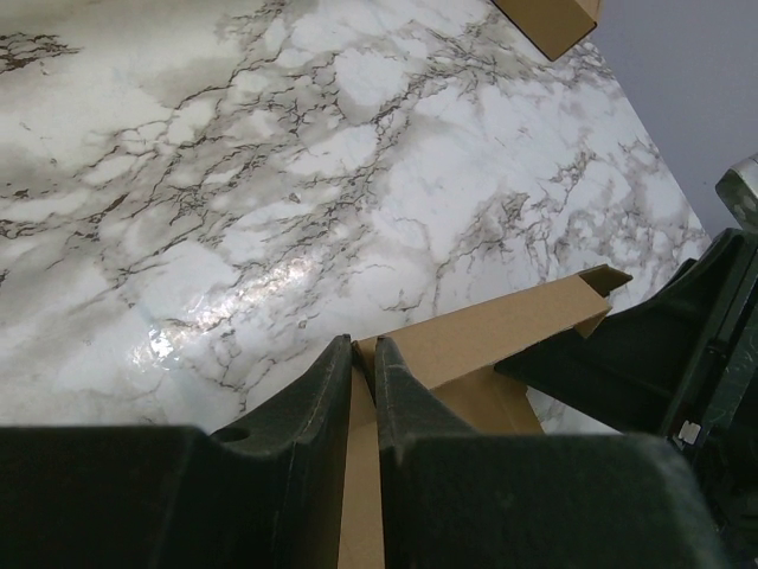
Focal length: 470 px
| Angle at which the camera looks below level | 52° |
